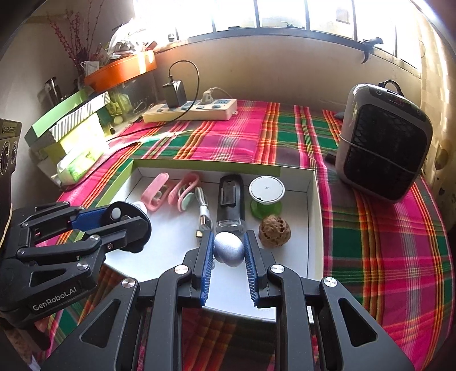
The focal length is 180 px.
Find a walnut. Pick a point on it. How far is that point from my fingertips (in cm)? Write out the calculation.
Where the fingertips would meet: pixel (228, 239), depth ≈ 12.9 cm
Walnut: pixel (274, 230), depth ≈ 13.9 cm
Forward = object depth - fingertip depth = 13.9 - 12.9 = 1.0 cm
Right of the fingertips ≈ 3.8 cm
Down from the fingertips ≈ -0.5 cm
Total distance = √(forward² + right² + down²) = √(1.0² + 3.8² + (-0.5)²) = 4.0 cm
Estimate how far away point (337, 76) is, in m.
0.329
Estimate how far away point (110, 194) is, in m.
0.191
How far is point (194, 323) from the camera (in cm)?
11.4
